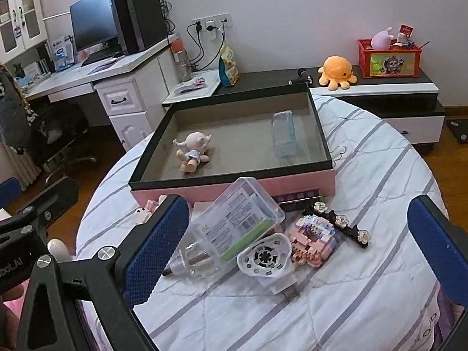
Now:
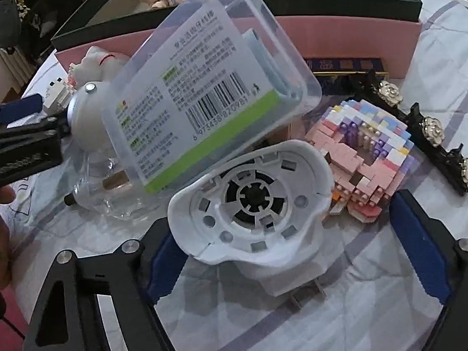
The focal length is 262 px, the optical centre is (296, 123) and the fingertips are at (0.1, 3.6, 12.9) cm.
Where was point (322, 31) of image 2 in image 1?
[285, 182]
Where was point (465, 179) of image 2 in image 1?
[359, 240]
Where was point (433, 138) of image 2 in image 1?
[340, 225]
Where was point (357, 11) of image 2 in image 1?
[302, 170]
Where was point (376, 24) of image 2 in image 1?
[311, 175]
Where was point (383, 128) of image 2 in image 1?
[320, 227]
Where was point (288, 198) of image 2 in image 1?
[278, 255]
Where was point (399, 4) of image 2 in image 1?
[323, 162]
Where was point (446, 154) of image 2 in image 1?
[350, 231]
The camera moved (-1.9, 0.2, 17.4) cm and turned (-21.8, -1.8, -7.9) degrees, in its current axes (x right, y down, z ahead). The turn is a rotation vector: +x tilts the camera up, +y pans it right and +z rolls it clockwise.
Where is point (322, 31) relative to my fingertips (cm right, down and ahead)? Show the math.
In image 1: (285, 182)
Lens distortion: too large to triangulate
Depth: about 14.7 cm
Right of the camera: about 1.5 cm
Down from the camera: about -5.4 cm
Offset = (right, down, depth) - fingertips = (1.5, -5.4, 14.7) - (0.1, 3.6, 12.9) = (1.4, -9.0, 1.8) cm
Is that point where the fingertips would close? no
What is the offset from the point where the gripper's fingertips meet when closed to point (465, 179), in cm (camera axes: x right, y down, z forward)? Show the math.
In image 1: (359, 240)
Lens distortion: too large to triangulate
Depth: about 11.1 cm
Right of the camera: about 8.6 cm
Down from the camera: about 2.8 cm
Offset = (right, down, depth) - fingertips = (8.6, 2.8, 11.1) - (0.1, 3.6, 12.9) = (8.5, -0.8, -1.8) cm
Is that point where the fingertips would close? no
